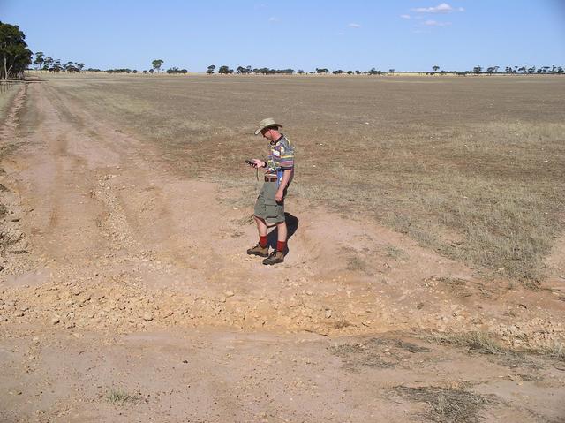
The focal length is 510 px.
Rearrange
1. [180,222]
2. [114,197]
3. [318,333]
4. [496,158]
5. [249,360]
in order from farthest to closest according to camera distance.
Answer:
[496,158]
[114,197]
[180,222]
[318,333]
[249,360]

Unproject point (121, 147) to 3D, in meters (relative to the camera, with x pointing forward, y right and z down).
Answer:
(14.67, -4.59, -1.84)

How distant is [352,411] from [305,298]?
2.20m

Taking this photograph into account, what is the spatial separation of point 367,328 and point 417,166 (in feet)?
24.7

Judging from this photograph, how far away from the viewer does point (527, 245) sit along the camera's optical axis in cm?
636

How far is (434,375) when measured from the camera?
12.9 ft

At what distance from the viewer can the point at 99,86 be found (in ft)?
187

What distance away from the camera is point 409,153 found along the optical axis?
13.9m

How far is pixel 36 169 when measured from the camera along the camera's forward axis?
37.4 feet

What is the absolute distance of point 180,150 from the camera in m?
14.2

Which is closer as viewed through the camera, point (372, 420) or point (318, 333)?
point (372, 420)

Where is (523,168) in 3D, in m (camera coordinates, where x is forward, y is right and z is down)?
(11.56, 5.40, -0.97)

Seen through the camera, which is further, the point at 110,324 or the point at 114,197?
the point at 114,197

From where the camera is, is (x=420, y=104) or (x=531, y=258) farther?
(x=420, y=104)

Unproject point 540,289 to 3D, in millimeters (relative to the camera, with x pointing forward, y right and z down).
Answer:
(5512, 2764, 832)

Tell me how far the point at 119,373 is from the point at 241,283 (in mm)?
2218

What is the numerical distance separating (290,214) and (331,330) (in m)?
3.16

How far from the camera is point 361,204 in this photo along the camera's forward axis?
8320 mm

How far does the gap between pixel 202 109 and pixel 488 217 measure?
2279 centimetres

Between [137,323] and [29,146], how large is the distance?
11253mm

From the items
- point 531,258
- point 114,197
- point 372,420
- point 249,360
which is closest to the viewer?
point 372,420

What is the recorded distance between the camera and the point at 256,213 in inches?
253

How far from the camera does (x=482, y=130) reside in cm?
1861
